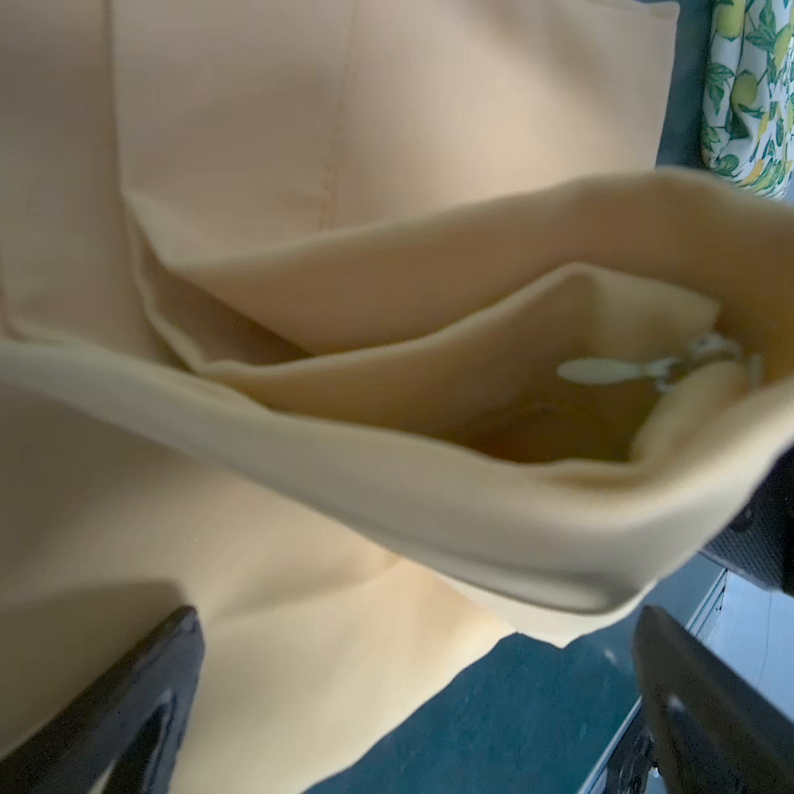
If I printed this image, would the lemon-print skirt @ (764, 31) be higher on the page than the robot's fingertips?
Yes.
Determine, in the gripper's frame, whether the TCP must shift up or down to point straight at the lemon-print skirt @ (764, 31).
It's up.
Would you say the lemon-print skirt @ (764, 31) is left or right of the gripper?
Right, I think.
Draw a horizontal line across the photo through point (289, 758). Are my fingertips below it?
No.
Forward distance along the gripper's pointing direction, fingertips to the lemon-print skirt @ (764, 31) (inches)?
9.8 in from the fingertips.
